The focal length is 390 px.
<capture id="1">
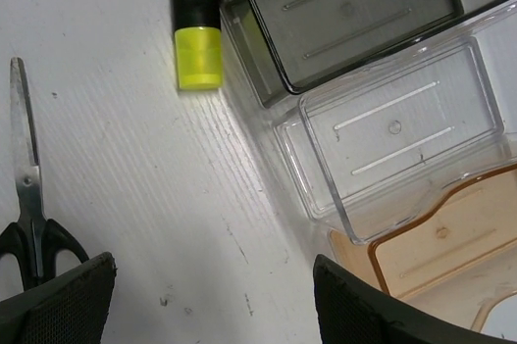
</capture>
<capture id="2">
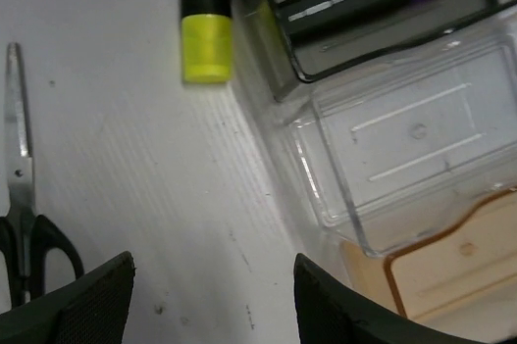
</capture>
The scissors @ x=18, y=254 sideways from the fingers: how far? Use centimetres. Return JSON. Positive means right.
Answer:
{"right_cm": -11.3}
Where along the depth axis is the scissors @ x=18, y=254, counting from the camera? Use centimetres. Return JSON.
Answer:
{"result_cm": 21.6}
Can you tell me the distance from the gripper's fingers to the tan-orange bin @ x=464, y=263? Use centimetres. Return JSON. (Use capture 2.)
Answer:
{"result_cm": 18.4}
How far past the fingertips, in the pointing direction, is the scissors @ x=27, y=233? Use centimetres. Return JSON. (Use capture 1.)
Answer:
{"result_cm": 5.6}
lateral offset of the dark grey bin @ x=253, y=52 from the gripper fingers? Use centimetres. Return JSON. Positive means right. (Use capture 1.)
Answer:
{"right_cm": 2.1}
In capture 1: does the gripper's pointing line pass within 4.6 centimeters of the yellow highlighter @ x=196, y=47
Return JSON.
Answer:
{"result": true}
